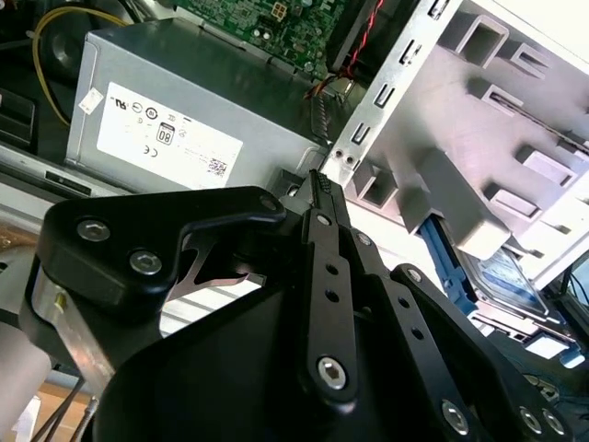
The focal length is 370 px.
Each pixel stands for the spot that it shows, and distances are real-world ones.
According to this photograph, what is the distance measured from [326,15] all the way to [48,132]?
0.228 meters

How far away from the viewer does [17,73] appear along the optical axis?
0.311m

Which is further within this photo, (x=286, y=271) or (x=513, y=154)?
(x=513, y=154)

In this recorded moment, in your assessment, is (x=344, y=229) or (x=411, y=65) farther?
(x=411, y=65)

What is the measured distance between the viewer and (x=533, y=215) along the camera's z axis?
0.384m

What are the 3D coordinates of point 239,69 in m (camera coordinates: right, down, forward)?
(-0.039, -0.107, 0.261)

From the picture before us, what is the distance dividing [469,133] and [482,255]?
147mm

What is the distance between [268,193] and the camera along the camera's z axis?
124 mm

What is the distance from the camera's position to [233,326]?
7.5cm

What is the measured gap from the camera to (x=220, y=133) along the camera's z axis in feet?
0.677

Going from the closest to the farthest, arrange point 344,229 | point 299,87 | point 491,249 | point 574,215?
point 344,229
point 491,249
point 299,87
point 574,215

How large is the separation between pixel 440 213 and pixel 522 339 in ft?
0.420

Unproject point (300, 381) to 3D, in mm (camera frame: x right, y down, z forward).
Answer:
(1, 28, 63)

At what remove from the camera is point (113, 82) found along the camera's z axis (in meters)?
0.193

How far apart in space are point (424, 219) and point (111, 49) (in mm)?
297

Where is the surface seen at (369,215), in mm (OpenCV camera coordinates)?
(86, -2, 415)

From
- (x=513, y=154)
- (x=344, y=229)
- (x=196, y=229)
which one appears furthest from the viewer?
(x=513, y=154)

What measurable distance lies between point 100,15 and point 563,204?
0.482 meters

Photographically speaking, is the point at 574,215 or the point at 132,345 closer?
the point at 132,345

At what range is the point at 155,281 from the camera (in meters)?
0.073

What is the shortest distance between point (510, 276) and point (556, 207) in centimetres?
13.8

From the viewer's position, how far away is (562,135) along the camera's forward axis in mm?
327

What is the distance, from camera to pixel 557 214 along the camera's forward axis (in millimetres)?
403
